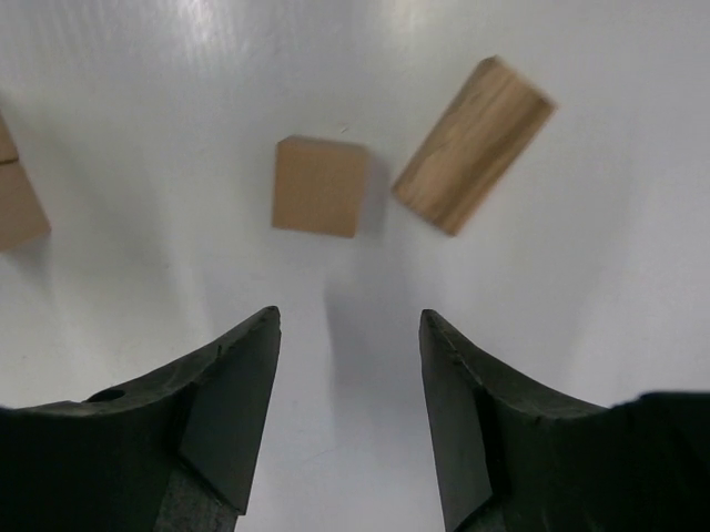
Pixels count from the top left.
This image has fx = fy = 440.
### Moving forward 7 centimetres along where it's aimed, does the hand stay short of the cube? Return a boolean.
False

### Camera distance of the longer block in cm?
Approx. 15.7 centimetres

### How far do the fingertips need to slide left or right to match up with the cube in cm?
1.0 centimetres to the left

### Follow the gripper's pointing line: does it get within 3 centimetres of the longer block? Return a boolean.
False

